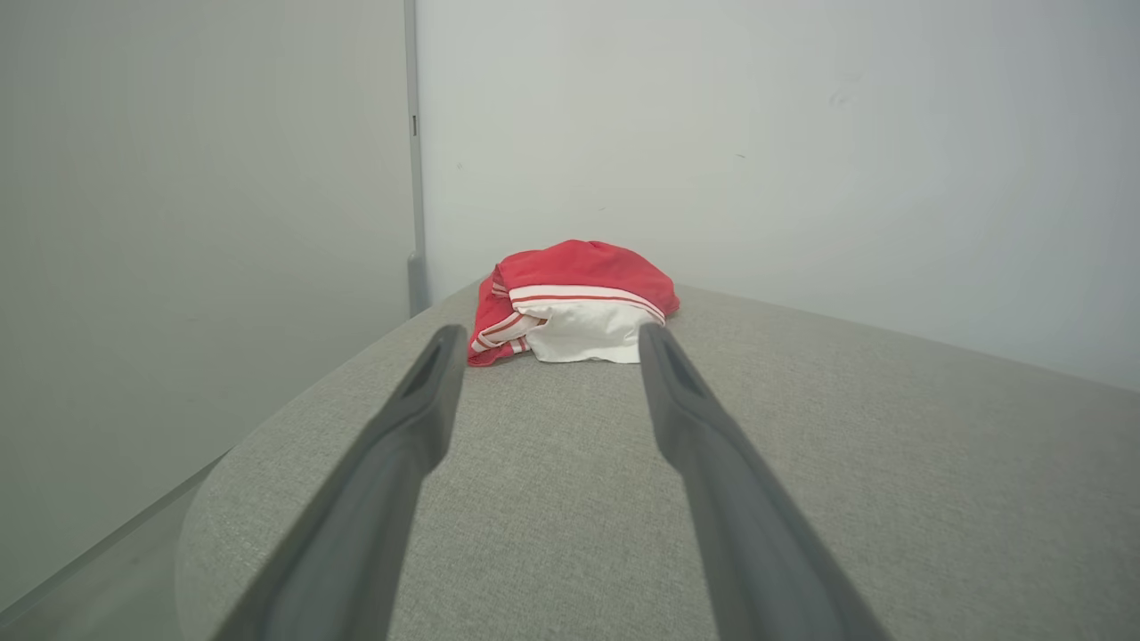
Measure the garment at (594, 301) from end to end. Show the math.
Actual size ≈ 20.3 cm
Endpoints: (478, 304), (678, 300)
Size in pixels = sqrt((678 - 478)^2 + (304 - 300)^2) = 200 px
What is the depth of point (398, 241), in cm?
87.8
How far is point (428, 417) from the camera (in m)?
0.079
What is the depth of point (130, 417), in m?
0.500
